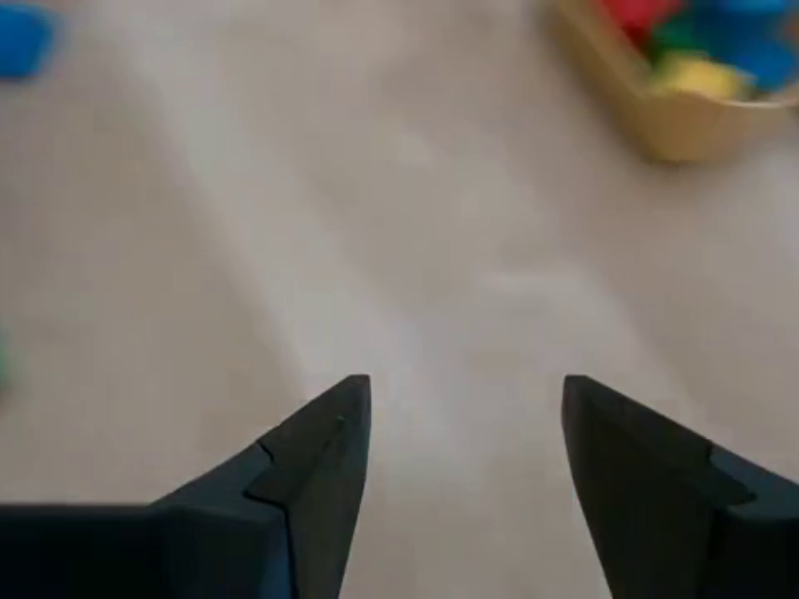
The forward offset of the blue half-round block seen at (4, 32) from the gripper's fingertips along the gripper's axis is nineteen centimetres.
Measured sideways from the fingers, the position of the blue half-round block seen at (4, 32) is twenty-one centimetres left.
